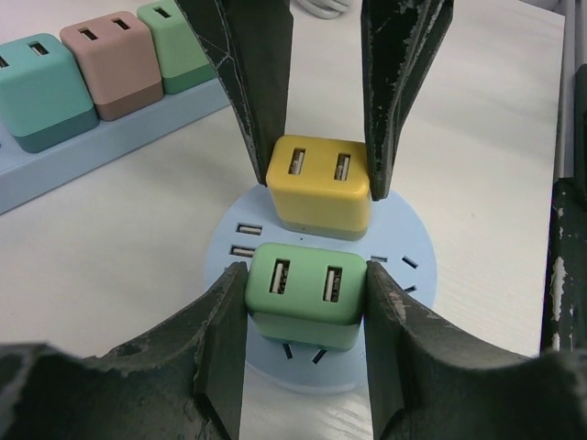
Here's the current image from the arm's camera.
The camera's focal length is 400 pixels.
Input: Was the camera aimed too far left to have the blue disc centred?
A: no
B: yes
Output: B
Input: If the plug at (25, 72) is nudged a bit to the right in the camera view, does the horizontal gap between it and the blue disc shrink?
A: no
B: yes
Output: B
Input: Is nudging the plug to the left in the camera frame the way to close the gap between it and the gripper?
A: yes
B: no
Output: B
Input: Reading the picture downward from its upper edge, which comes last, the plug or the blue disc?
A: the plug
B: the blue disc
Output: B
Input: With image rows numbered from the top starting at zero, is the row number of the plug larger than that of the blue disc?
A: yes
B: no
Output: B
